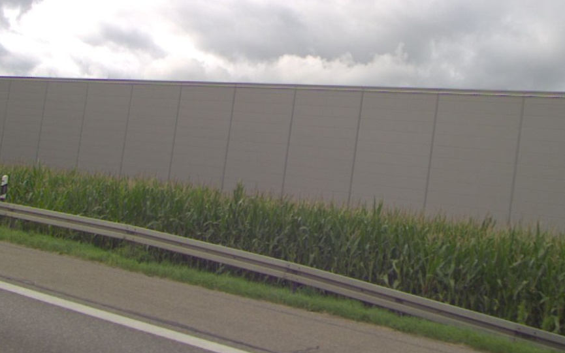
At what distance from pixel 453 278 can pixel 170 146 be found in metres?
62.5

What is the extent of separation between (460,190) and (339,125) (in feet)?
43.6

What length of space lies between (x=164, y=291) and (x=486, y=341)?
15.4 ft

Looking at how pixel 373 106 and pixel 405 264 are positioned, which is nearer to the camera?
pixel 405 264

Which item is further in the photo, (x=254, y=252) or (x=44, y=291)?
(x=254, y=252)

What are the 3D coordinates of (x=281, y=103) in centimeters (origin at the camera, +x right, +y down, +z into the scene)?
(-11, -724, 6671)

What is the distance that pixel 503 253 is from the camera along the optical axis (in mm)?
11668

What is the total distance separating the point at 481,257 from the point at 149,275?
619 centimetres

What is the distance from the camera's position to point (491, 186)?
5579 centimetres

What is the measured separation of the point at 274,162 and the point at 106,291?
2272 inches

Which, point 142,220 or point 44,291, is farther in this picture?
point 142,220

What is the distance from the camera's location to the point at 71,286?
28.0ft

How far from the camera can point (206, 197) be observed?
17838mm

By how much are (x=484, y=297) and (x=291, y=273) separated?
3603 mm

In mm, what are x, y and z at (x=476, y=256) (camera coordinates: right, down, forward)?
(3579, 1426, 11911)

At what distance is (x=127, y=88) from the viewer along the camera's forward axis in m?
77.4

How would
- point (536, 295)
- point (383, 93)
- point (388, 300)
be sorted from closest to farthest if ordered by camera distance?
point (388, 300)
point (536, 295)
point (383, 93)

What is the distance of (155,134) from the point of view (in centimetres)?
7429

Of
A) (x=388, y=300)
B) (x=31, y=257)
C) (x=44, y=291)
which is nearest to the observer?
(x=44, y=291)

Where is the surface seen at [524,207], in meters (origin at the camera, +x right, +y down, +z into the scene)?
(20.30, 2.52, 54.30)

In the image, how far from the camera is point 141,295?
28.8 ft

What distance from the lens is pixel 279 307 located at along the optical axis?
10226 mm

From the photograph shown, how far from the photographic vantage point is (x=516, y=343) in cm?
898
